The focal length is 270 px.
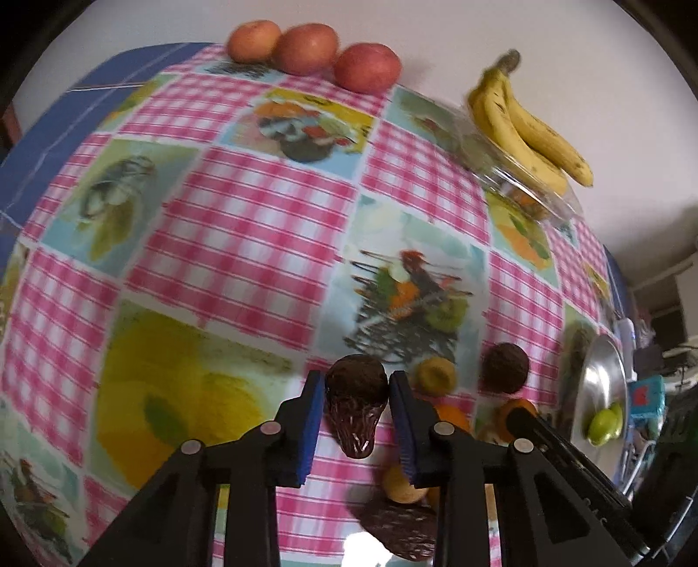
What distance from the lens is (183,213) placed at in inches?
5.63

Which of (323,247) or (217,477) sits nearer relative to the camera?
(217,477)

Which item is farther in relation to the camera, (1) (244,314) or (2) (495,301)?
(2) (495,301)

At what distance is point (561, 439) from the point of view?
0.109 m

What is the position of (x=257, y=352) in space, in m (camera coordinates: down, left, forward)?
(0.025, 0.052, 0.137)

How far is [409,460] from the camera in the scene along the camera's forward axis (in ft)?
0.222

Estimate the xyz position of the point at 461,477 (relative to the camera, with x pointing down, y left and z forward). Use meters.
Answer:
(0.042, -0.027, 0.052)

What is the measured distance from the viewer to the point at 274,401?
5.23 inches

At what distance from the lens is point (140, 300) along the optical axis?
12.1 cm

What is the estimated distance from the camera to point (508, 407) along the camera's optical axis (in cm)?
15.9

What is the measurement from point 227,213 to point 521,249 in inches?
10.48

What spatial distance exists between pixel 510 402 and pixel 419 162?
22.1 centimetres

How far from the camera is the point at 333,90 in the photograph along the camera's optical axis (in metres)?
0.233

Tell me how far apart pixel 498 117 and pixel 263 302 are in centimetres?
25.9

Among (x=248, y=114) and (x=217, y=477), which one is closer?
(x=217, y=477)

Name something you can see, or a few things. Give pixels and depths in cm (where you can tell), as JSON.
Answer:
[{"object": "dark brown avocado", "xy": [356, 404], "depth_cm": 11.1}, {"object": "small fruit", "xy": [404, 484]}]

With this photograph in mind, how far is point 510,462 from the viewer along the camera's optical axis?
5.7 cm

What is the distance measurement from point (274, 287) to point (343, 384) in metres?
0.072
